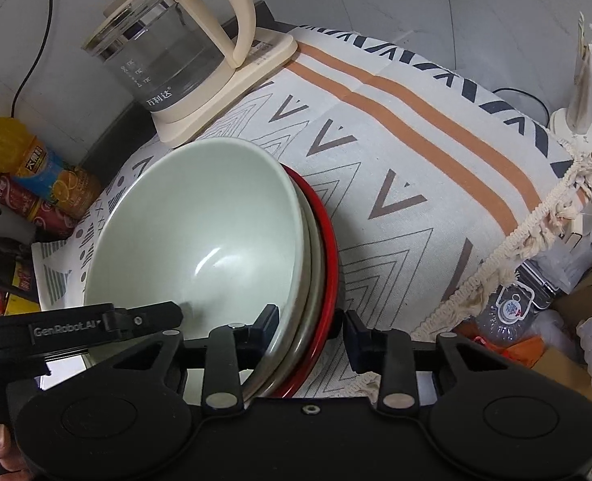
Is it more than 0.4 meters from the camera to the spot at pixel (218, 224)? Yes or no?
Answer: No.
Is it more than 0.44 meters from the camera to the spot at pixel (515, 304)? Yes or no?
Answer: Yes.
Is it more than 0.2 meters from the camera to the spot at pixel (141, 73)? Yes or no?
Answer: Yes.
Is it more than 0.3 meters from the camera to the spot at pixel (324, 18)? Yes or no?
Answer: Yes.
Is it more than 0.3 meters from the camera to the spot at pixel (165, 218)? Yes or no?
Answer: No.
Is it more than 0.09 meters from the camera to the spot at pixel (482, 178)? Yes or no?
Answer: Yes.
